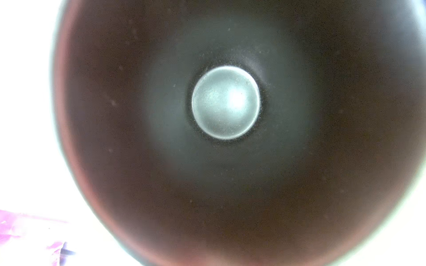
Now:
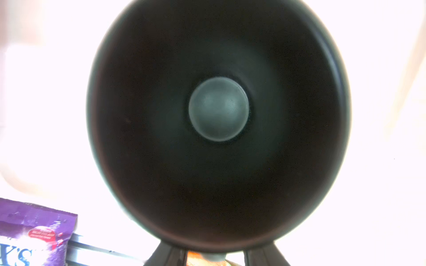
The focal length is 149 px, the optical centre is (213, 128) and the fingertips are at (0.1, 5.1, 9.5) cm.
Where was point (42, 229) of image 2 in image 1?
[31, 238]
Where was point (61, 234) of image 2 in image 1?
[52, 243]
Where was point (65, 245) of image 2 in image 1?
[58, 254]
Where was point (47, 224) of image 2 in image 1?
[37, 233]
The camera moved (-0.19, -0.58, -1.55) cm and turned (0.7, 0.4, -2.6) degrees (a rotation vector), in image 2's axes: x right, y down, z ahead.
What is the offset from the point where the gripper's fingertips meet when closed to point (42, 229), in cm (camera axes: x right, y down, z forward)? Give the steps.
Same point in image 1: (31, 238)
Lens distortion: small
Corrected for the turn = (31, 238) rotated by (-0.7, -0.4, 2.6) degrees = (22, 233)
Disparity in x = 22 - 42 = -20 px
Pixels from centre = 22 - 213 = -191 px
Depth = (focal length * move right - pixels from centre * move ahead) / disparity = (149 * (-0.19) - (-191) * (-1.55)) / (-20) = (-28.31 - 296.05) / (-20) = -324.36 / (-20) = 16.2 cm
Right of the camera: about -18.6 cm
Down from the camera: about 10.2 cm
Offset = (right, down, depth) - fingertips = (-18.6, 10.2, 16.2) - (0.1, 5.1, 9.5) = (-18.7, 5.1, 6.7) cm
Between the fingers? no
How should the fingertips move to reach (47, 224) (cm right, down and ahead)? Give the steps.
Same point in image 1: (37, 233)
Lens distortion: small
Corrected for the turn = (37, 233) rotated by (-0.7, -0.4, 2.6) degrees = (28, 228)
Disparity in x = 28 - 47 = -19 px
Pixels from centre = 28 - 213 = -185 px
Depth = (focal length * move right - pixels from centre * move ahead) / disparity = (149 * (-0.19) - (-185) * (-1.55)) / (-19) = (-28.31 - 286.75) / (-19) = -315.06 / (-19) = 16.6 cm
Right of the camera: about -18.5 cm
Down from the camera: about 9.9 cm
Offset = (right, down, depth) - fingertips = (-18.5, 9.9, 16.6) - (0.1, 5.1, 9.5) = (-18.6, 4.8, 7.1) cm
Between the fingers? no
